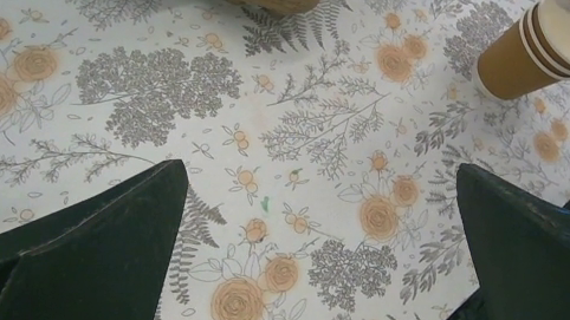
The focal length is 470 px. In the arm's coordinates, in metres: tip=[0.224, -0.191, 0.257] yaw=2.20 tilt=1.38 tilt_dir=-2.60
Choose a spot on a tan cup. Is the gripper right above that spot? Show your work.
Tan cup: at (516, 66)
Spot straight below the gripper: (185, 274)
Offset right in the picture: about 0.296 m
Offset up in the picture: about 0.220 m
Picture right, in the arm's axes = (cos(yaw), sin(yaw)) = (cos(2.20), sin(2.20)) = (-0.589, 0.808)
Picture up, in the arm's axes = (-sin(yaw), cos(yaw)) = (-0.808, -0.589)
Move = offset right * picture right + offset up * picture up = 0.296 * (-0.589, 0.808) + 0.220 * (-0.808, -0.589) = (-0.352, 0.110) m
Target = tip + move = (0.224, -0.191) + (-0.352, 0.110) = (-0.128, -0.081) m
Distance to move = sqrt((-0.352)^2 + 0.110^2) = 0.369 m
Lined up (within 0.02 m)? 0.369 >= 0.02, so no
